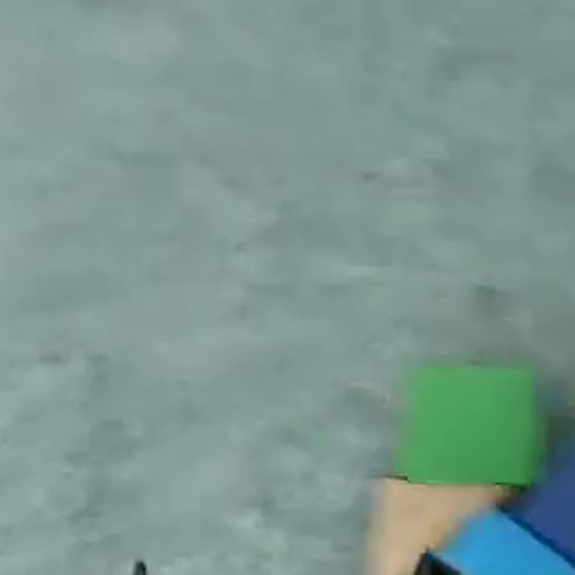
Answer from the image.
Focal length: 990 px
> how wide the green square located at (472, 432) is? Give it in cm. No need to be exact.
3 cm
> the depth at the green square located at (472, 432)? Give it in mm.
261 mm
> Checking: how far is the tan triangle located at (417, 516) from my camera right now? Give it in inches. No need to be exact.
10 in
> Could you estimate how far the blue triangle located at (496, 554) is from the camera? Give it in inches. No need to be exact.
10 in
